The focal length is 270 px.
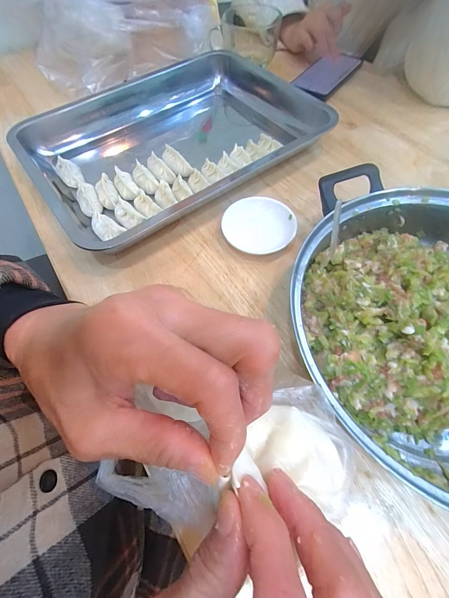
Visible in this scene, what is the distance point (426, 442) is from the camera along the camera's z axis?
0.225 meters

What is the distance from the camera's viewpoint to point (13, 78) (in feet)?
1.681

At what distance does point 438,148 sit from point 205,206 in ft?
1.185

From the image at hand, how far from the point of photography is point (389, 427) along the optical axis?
0.223 metres

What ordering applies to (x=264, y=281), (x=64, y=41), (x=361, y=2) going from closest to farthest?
1. (x=264, y=281)
2. (x=64, y=41)
3. (x=361, y=2)

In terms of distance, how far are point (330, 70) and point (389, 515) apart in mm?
644

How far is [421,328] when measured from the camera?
19.9 centimetres

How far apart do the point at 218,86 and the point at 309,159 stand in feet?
0.791

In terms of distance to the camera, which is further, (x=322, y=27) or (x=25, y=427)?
(x=322, y=27)

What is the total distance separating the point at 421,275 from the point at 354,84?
0.469 metres

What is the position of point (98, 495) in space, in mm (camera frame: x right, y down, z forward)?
(-109, 170, 232)

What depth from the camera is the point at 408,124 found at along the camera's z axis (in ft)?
1.420

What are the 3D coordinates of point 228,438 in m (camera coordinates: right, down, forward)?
(0.002, 0.054, 0.104)

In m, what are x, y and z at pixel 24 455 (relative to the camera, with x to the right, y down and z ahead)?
(-0.149, 0.116, 0.199)

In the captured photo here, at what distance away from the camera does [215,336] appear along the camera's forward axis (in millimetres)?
106

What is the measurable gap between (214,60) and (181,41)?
0.200 feet

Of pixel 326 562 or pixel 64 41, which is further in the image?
pixel 64 41

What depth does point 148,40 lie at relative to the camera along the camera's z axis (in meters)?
0.447

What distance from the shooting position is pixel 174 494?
147 millimetres

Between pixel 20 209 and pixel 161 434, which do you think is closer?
pixel 161 434

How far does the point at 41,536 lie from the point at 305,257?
292 millimetres

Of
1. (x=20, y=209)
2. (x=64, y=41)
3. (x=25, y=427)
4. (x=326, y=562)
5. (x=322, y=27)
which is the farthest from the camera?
(x=20, y=209)

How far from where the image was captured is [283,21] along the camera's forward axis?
513 millimetres
